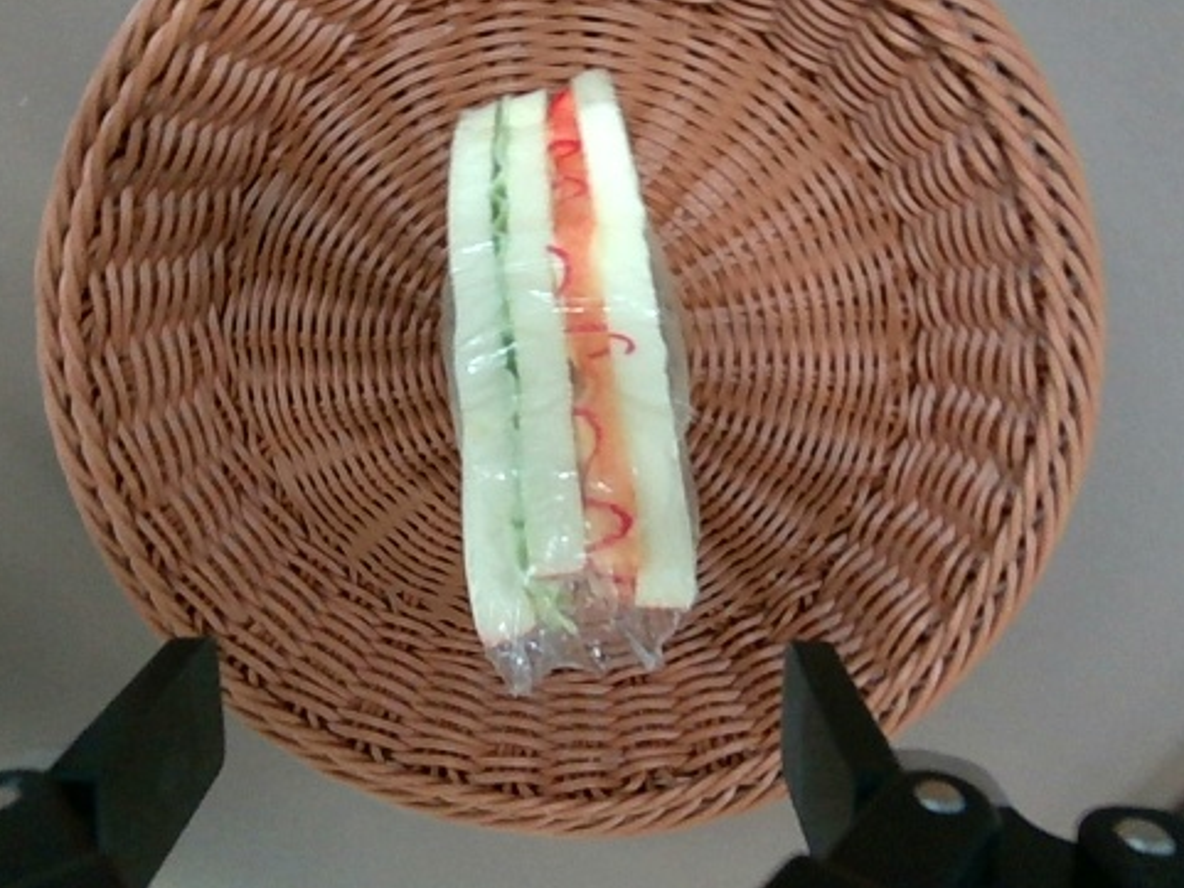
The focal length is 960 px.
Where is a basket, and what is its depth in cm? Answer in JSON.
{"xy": [281, 40], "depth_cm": 26.6}
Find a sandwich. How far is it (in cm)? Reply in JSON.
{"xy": [569, 394], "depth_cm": 21.3}
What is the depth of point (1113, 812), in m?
0.10
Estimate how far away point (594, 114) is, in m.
0.25
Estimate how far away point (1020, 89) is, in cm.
23.6
